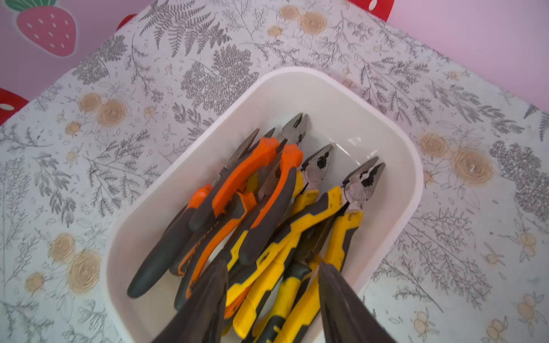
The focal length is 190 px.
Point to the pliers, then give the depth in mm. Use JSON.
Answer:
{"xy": [267, 208], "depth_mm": 148}

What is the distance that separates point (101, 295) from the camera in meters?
0.202

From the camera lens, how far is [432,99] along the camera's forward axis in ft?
0.773

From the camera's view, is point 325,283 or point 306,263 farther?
point 306,263

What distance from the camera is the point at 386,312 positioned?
0.180m

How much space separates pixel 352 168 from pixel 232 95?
172 mm

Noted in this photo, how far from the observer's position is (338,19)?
0.279 m

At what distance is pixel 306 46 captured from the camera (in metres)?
0.270

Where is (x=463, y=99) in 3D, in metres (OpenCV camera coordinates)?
(0.235, -0.078, 0.233)

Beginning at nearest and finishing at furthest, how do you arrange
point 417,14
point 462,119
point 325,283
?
point 325,283, point 462,119, point 417,14

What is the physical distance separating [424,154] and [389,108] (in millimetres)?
64

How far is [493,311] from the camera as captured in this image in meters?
0.175

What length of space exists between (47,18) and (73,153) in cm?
20.4

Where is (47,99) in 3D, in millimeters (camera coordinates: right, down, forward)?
(-322, -93, 278)

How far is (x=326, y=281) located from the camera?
8.2cm

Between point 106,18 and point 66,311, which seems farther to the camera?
point 106,18

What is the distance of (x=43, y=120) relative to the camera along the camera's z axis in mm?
268

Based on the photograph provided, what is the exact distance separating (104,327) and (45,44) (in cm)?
38.8
